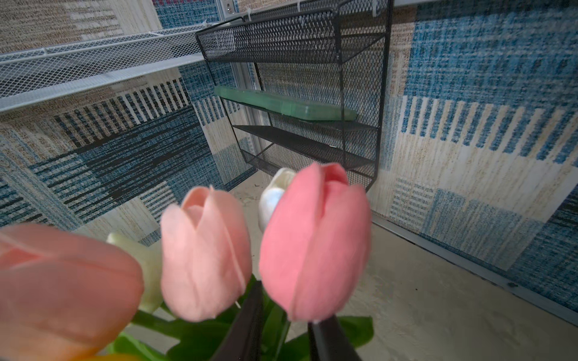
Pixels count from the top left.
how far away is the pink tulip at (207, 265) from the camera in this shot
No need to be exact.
About 7cm.
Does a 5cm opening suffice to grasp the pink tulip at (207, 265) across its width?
Yep
